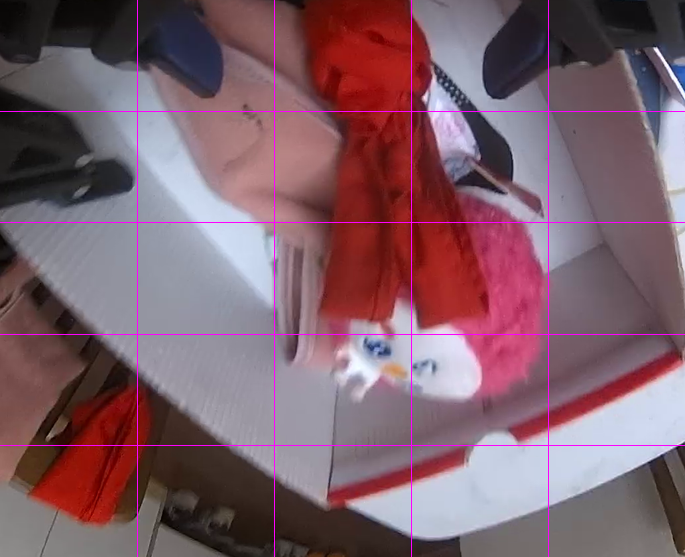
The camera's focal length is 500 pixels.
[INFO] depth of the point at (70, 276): 7.5 inches
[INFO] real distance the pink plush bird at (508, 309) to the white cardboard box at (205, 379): 5.9 inches
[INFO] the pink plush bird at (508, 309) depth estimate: 7.1 inches
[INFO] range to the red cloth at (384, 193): 6.6 inches
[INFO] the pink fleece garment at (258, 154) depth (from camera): 7.1 inches
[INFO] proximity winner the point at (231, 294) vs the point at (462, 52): The point at (462, 52)
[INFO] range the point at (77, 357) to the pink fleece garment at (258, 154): 21.1 inches
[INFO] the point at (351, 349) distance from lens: 8.4 inches
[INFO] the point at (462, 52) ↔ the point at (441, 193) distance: 3.7 inches
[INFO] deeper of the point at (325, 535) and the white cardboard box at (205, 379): The point at (325, 535)
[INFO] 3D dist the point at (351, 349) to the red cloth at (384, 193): 3.0 inches
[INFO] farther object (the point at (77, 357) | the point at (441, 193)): The point at (77, 357)
